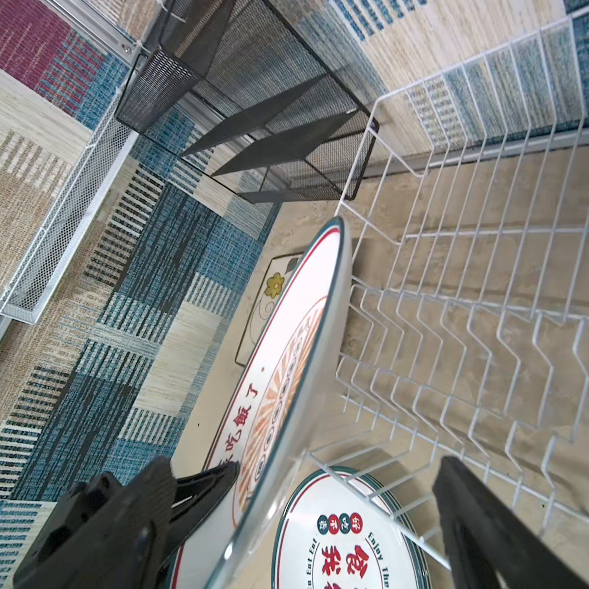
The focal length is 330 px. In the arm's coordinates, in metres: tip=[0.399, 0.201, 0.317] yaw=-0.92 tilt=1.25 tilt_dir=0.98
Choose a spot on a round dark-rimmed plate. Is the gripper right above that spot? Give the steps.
Round dark-rimmed plate: pixel (259, 438)
Where the gripper would land: (559, 527)
Gap right in the image ≈ -0.120 m
Gap up in the image ≈ 0.047 m
Image right, in the arm's axes = (cos(yaw), sin(yaw)) = (cos(-0.92), sin(-0.92)) = (0.606, -0.796)
Image up, in the arm's axes = (-sin(yaw), cos(yaw)) = (0.796, 0.606)
Move = gap right · image right + gap up · image up = -0.120 · (0.606, -0.796) + 0.047 · (0.796, 0.606) = (-0.035, 0.124) m
Goal = tip + move = (0.399, 0.201) + (-0.035, 0.124) = (0.364, 0.325) m
Length of the move = √((-0.035)² + 0.124²) = 0.129 m
Lined up (within 0.02 m)? 0.129 ≥ 0.02, so no
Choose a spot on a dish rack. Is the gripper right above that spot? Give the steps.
Dish rack: pixel (527, 226)
Where the gripper would land: (559, 527)
Gap right in the image ≈ 0.078 m, ignoring height (the point only appears left of the landing spot because of the viewpoint)
Gap up in the image ≈ 0.257 m
Image right, in the arm's axes = (cos(yaw), sin(yaw)) = (cos(-0.92), sin(-0.92)) = (0.606, -0.796)
Image up, in the arm's axes = (-sin(yaw), cos(yaw)) = (0.796, 0.606)
Move = gap right · image right + gap up · image up = 0.078 · (0.606, -0.796) + 0.257 · (0.796, 0.606) = (0.252, 0.094) m
Goal = tip + move = (0.399, 0.201) + (0.252, 0.094) = (0.651, 0.295) m
Length of the move = √(0.252² + 0.094²) = 0.269 m
Lined up (within 0.02 m)? 0.269 ≥ 0.02, so no
